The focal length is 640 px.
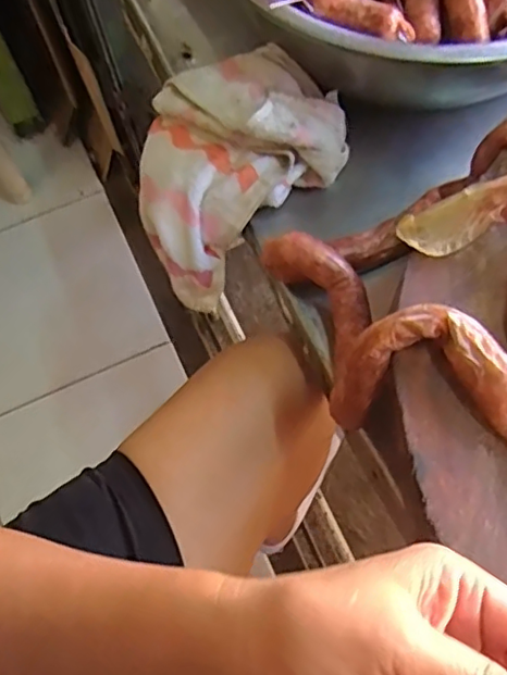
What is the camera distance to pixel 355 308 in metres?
0.485

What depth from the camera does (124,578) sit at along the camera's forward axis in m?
0.283

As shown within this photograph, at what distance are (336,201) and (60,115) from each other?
0.949 meters

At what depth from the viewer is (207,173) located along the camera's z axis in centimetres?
51.4

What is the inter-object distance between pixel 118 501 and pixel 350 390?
0.708ft

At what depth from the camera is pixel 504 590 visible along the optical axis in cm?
25.3

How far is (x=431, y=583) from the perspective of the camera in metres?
0.250

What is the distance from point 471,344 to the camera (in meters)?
0.359

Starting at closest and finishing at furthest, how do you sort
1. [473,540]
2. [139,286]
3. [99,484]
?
[473,540] → [99,484] → [139,286]

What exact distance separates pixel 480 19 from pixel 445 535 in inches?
14.37

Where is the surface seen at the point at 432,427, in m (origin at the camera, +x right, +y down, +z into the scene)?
(0.101, 0.051, 0.362)

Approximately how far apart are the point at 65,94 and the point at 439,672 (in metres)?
1.298

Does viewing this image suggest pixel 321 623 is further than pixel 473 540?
No

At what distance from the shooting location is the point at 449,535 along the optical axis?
341 millimetres

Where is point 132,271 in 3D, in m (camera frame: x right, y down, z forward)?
(-0.250, -0.136, 1.322)

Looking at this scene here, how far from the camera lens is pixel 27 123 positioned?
131.3 centimetres

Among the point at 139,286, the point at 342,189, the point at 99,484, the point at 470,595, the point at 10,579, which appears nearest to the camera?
the point at 470,595

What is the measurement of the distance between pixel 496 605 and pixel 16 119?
1319 mm

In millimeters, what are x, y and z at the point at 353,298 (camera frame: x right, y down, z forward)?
(74, -29, 483)

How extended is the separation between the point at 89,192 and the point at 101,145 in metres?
0.114

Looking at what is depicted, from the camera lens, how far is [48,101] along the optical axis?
4.244ft

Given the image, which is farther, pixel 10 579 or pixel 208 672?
pixel 10 579
